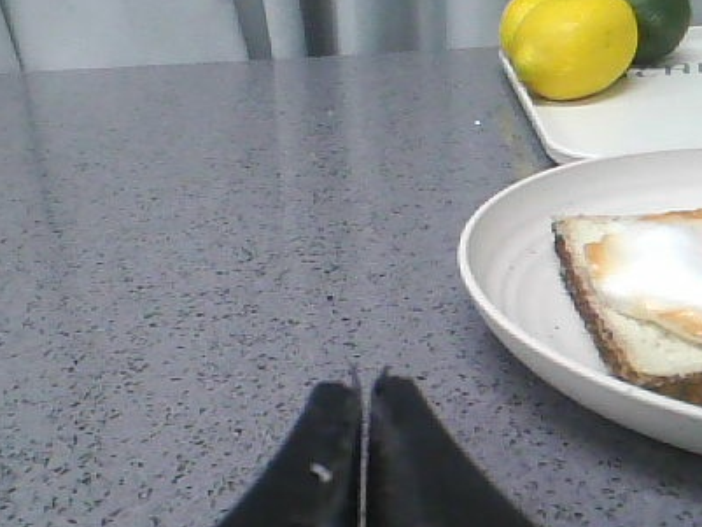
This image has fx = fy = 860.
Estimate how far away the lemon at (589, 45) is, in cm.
49.9
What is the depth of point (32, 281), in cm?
35.6
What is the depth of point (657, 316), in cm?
25.2
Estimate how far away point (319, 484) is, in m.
0.088
